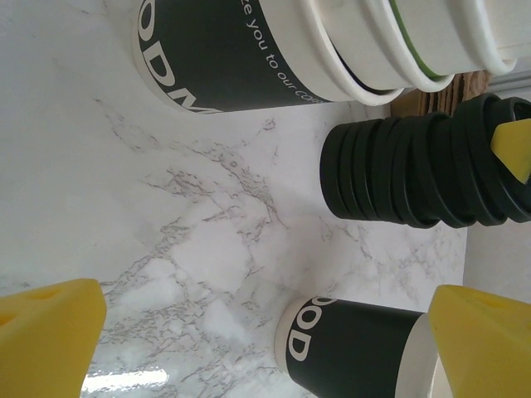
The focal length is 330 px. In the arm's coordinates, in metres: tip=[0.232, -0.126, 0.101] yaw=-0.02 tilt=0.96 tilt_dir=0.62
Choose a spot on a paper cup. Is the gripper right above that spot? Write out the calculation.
Paper cup: pixel (340, 348)
Spot straight below the gripper: (124, 256)
Offset right in the picture ≈ 0.108 m
Offset up in the picture ≈ -0.064 m
Picture right, in the arm's axes = (cos(yaw), sin(yaw)) = (cos(-0.02), sin(-0.02)) = (1.000, -0.020)
Picture up, in the arm's axes = (-sin(yaw), cos(yaw)) = (0.020, 1.000)
Move = offset right · picture right + offset up · picture up = 0.108 · (1.000, -0.020) + (-0.064) · (0.020, 1.000) = (0.107, -0.066) m
Target = tip + move = (0.232, -0.126) + (0.107, -0.066) = (0.339, -0.192) m
Distance to move = √(0.107² + (-0.066)²) = 0.126 m
Lined up (within 0.02 m)? 0.126 ≥ 0.02, so no
